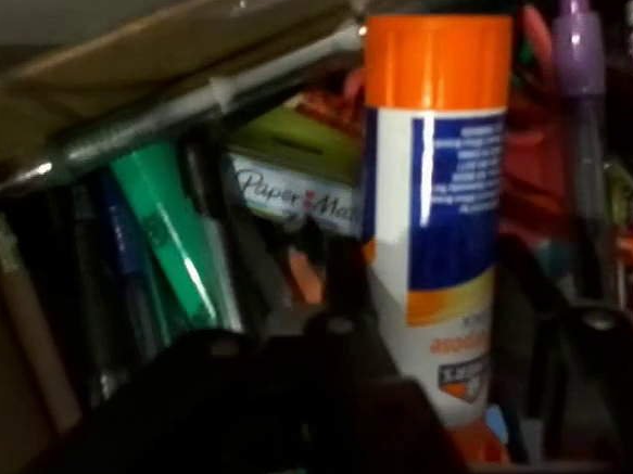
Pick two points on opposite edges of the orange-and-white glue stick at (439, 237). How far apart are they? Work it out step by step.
Physical span ≈ 2.3 cm
Edges: (362, 233), (494, 240)
Span in the image = √((494 − 362)² + (240 − 233)²) = 132 px
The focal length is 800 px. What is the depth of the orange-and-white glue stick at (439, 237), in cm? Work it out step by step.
Distance = focal length × physical span / span in the image = 800 × 2.3 / 132 = 13.9 cm
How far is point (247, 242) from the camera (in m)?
0.175
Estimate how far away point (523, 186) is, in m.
0.176
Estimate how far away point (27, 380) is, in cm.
18.5
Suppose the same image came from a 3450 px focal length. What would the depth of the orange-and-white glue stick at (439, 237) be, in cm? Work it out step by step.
Distance = focal length × physical span / span in the image = 3450 × 2.3 / 132 = 60.1 cm
